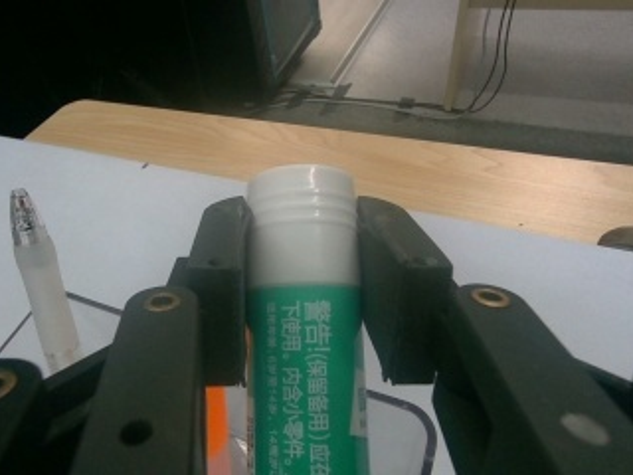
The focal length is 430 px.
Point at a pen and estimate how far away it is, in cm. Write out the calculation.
Pixel: (36, 258)
Opposite edges: (25, 283), (59, 273)
Span in pixels = sqrt((59 - 25)**2 + (283 - 273)**2) = 35 px
True span ~ 1.0 cm
Distance = focal length * true span / span in pixels = 430 * 1.0 / 35 = 12.3 cm
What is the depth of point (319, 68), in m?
1.780
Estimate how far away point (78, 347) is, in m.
0.146
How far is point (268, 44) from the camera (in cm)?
144.9
